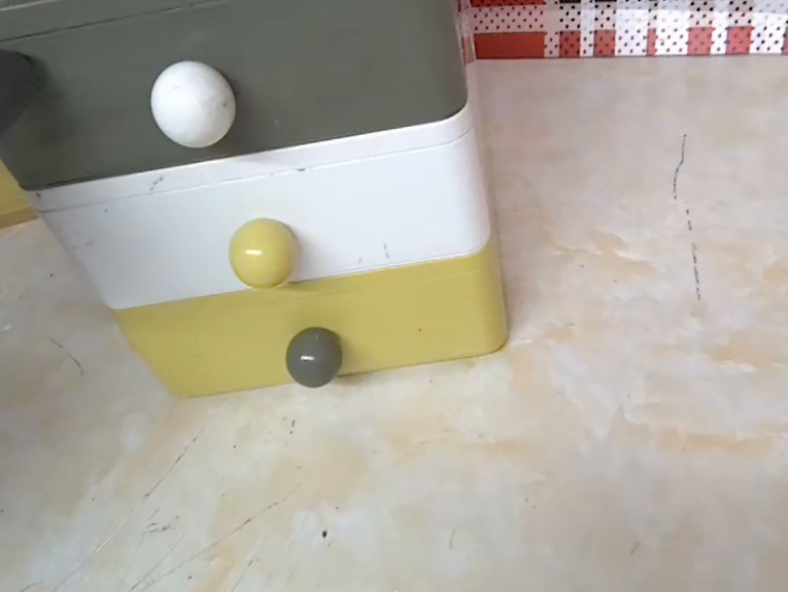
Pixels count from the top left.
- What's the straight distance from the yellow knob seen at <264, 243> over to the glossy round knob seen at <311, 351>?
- about 6.9 cm
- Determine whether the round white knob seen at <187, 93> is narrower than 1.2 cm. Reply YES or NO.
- NO
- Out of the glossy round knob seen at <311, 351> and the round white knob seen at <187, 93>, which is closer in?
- the round white knob
